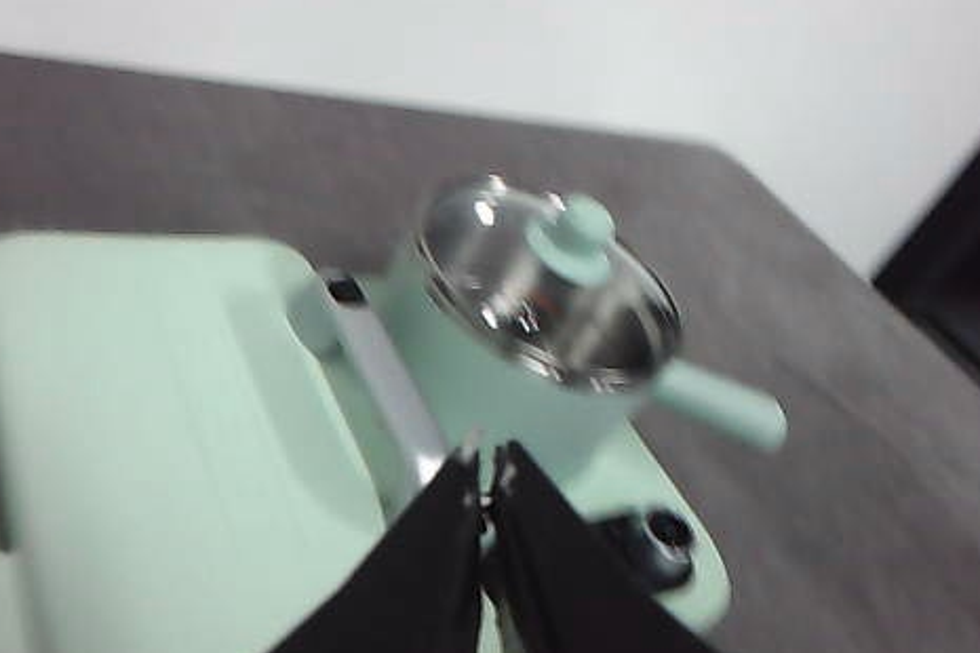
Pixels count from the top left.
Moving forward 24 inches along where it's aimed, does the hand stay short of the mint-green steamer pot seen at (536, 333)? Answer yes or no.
no
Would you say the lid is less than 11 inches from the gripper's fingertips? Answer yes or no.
no
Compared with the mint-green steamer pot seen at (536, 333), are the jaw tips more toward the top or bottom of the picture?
bottom
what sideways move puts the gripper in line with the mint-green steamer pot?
right: 0.9 inches
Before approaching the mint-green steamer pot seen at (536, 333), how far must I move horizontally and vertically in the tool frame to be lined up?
right: 0.9 inches, down: 5.6 inches
